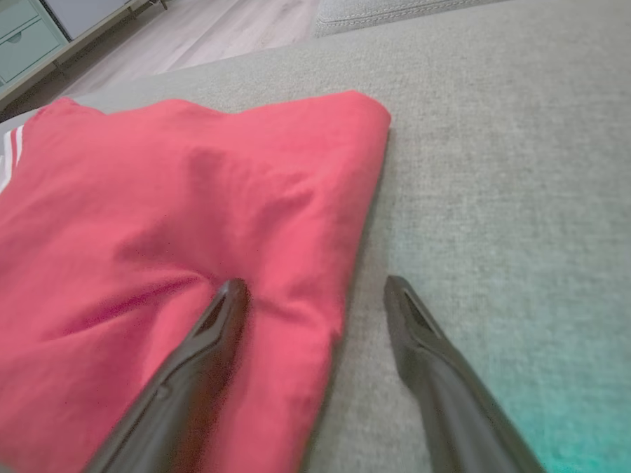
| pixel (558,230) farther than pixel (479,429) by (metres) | 0.033 |
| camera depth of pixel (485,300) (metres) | 0.088 |
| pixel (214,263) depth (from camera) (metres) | 0.106 |
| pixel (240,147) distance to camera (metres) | 0.121 |
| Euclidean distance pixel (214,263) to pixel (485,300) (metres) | 0.077 |
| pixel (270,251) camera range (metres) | 0.103 |
